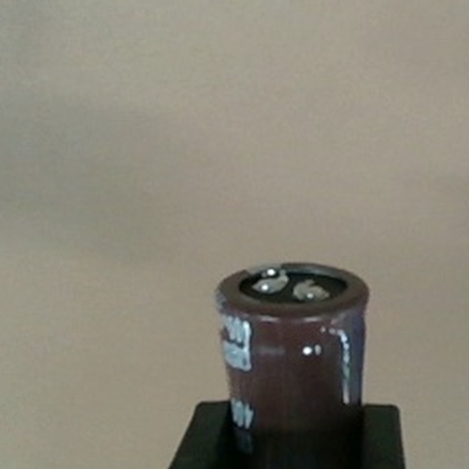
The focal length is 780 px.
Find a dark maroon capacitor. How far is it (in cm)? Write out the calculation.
Pixel: (290, 314)
Opposite edges: (236, 434), (358, 434)
Apparent size = 358 - 236 = 122 px
True size ≈ 2.3 cm
Depth = focal length × true size / apparent size = 780 × 2.3 / 122 = 14.7 cm
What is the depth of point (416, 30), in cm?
29.1
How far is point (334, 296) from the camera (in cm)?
14.7
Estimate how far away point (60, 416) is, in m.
0.359
